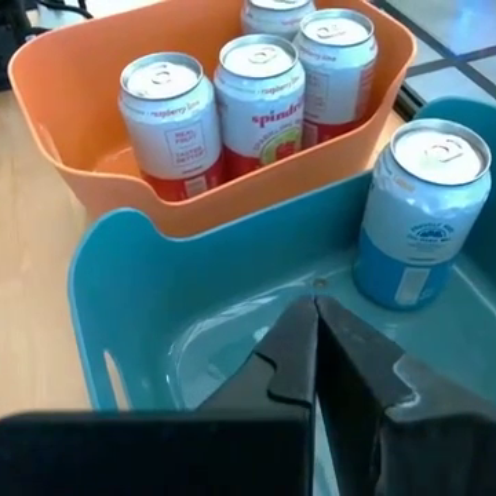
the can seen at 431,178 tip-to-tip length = 13 cm
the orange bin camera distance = 36 cm
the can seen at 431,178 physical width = 6 cm
